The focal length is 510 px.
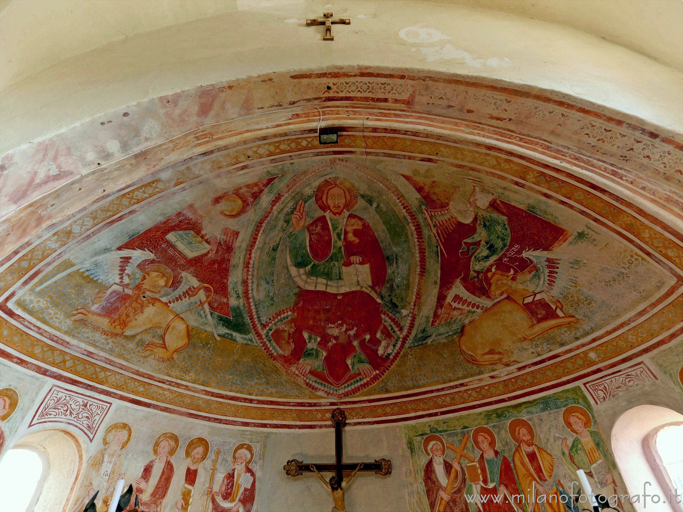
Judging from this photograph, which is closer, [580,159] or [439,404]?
[580,159]

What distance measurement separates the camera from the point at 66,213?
443 centimetres

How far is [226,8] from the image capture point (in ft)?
17.1

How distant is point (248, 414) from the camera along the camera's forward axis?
6727 mm

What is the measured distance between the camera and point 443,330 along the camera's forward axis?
6793 millimetres

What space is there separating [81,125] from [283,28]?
2.19 meters

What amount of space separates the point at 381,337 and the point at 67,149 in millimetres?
4548

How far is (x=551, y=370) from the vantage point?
6031mm

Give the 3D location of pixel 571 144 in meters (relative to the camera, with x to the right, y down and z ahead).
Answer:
(2.14, -1.03, 4.70)

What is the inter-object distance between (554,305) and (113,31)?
5.50 meters

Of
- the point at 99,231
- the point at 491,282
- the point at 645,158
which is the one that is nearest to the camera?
the point at 645,158

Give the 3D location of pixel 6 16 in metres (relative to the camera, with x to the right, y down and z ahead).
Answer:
(-2.76, -1.97, 4.17)

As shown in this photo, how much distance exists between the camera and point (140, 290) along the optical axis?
240 inches

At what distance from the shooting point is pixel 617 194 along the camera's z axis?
451 cm

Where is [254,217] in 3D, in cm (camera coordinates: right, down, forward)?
(-110, -49, 639)

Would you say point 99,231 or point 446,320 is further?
point 446,320

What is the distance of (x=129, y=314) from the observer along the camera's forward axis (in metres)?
6.07

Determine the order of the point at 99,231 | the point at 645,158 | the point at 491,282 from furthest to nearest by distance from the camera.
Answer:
1. the point at 491,282
2. the point at 99,231
3. the point at 645,158

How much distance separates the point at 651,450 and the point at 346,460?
3.52 metres

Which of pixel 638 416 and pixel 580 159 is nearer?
pixel 580 159

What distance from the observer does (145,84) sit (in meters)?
4.41

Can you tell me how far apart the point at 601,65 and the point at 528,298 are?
2.69m

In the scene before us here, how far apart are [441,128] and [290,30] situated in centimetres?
180
